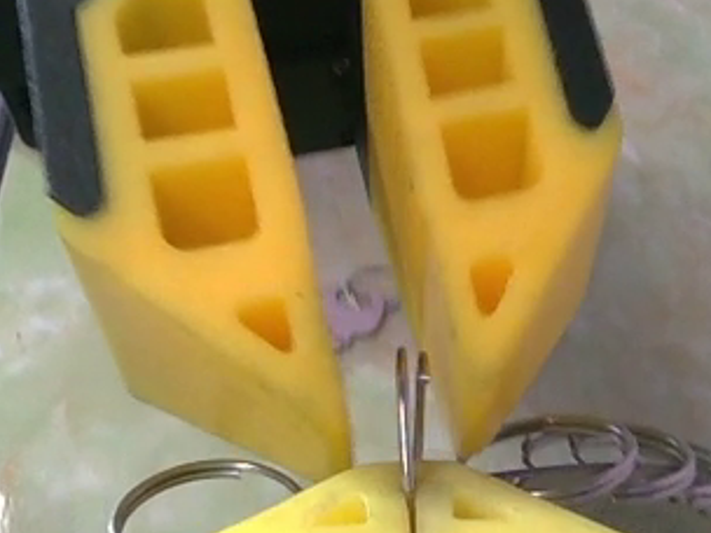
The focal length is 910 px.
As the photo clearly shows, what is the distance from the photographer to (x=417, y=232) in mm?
107

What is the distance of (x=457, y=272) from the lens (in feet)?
0.319

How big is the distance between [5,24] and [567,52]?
0.278ft

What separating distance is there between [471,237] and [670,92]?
1.223ft

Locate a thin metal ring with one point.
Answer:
(410, 414)

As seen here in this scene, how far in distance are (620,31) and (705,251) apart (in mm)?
146

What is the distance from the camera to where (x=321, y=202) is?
0.379m

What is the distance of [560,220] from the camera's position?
10.0 cm

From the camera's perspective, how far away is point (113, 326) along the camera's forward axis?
103 mm

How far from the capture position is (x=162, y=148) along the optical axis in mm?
100

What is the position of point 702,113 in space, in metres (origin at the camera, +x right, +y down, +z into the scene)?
(0.167, -0.073, 0.425)

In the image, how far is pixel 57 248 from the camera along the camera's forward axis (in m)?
0.357

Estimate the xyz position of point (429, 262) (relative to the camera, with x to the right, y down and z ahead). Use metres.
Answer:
(0.008, -0.001, 0.104)

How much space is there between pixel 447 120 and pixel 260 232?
25 millimetres

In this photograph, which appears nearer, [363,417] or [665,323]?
[363,417]

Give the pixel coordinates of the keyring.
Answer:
(646,461)

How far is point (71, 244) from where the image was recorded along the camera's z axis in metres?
0.097

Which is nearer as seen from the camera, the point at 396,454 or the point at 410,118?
the point at 410,118

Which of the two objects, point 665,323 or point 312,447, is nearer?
point 312,447
